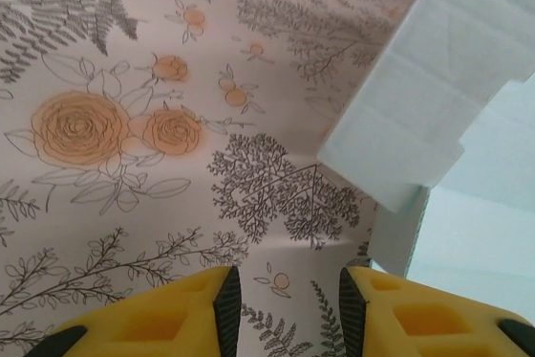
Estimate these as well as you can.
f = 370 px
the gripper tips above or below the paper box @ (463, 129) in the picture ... Below.
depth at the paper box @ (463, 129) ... 5 in.
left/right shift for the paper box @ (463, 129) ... 2 in right.
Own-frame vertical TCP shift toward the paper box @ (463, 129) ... Up.
